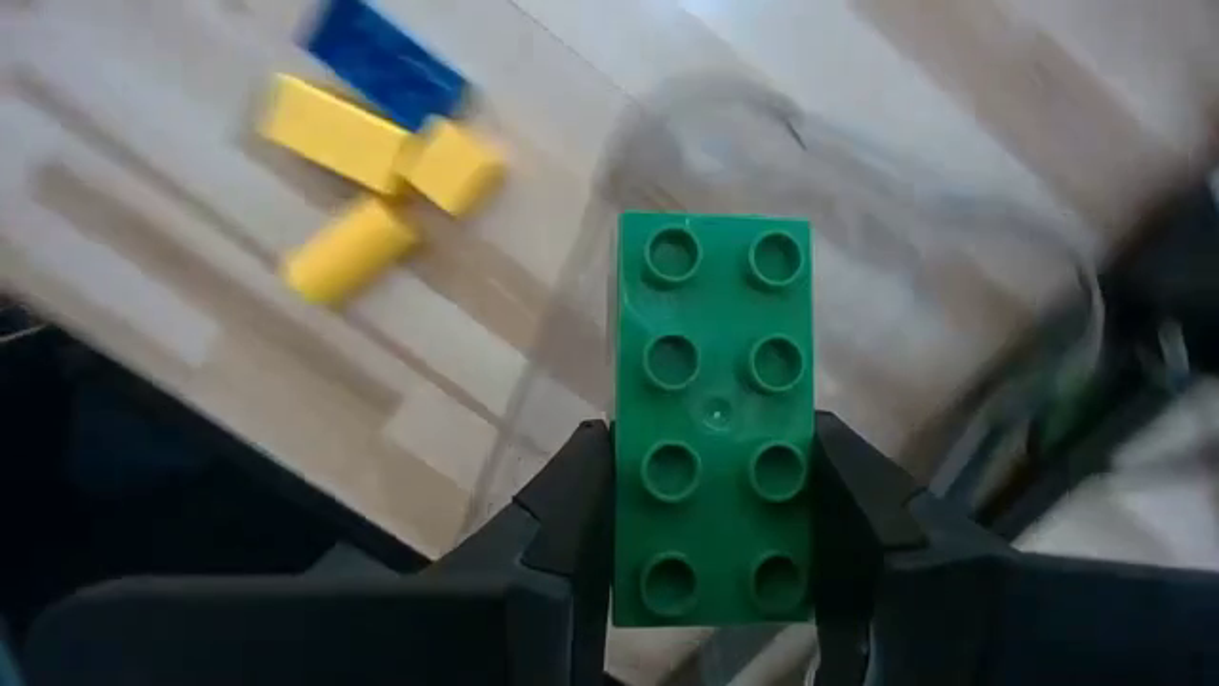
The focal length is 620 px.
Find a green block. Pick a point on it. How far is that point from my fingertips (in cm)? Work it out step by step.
Where the fingertips would meet: at (678, 451), depth ≈ 10.9 cm
Green block: at (713, 431), depth ≈ 9.1 cm
Forward = object depth − fingertip depth = 9.1 − 10.9 = -1.8 cm
Right of the fingertips ≈ 0.3 cm
Down from the fingertips ≈ -0.6 cm
Total distance = √(forward² + right² + down²) = √((-1.8)² + 0.3² + (-0.6)²) = 1.9 cm
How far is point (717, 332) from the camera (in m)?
0.093
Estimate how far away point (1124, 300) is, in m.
0.277
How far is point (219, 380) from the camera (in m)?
0.336
